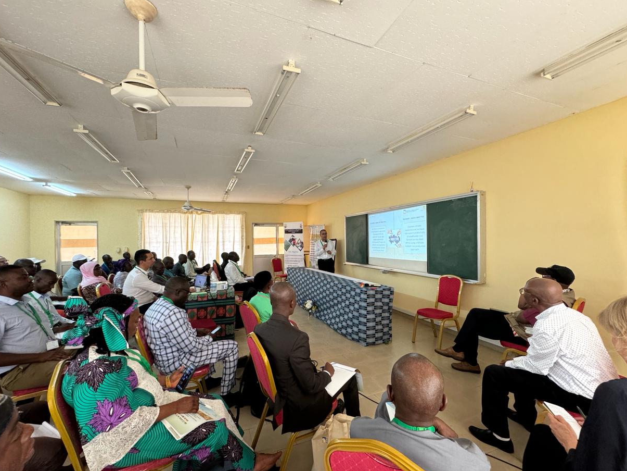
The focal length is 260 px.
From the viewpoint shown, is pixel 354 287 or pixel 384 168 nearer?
pixel 354 287

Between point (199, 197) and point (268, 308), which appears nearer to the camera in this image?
point (268, 308)

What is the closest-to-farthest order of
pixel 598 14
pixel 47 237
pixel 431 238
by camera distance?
pixel 598 14
pixel 431 238
pixel 47 237

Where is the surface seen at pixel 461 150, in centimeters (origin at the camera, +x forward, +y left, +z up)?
(397, -218, 124)

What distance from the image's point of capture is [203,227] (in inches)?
330

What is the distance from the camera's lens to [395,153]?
4.03 meters

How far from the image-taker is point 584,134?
9.01 ft

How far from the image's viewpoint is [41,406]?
1537 mm

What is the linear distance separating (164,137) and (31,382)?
2.68m

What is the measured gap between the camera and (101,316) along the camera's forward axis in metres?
1.29

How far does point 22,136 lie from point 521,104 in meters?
5.56

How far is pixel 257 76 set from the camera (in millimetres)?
2080

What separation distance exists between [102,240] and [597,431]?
9.57m

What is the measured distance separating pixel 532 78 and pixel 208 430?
326cm

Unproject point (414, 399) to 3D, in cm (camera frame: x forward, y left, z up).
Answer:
(90, -35, -56)

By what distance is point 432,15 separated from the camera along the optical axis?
154 cm

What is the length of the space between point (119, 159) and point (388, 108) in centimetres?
406

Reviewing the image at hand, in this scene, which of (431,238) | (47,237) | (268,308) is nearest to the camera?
(268,308)

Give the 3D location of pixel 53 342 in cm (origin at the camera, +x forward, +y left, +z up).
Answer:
(203, 205, -84)

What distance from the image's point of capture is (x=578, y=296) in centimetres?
280

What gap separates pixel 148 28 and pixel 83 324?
1.71 metres

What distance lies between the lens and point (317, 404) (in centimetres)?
154

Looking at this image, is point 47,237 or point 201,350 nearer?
point 201,350
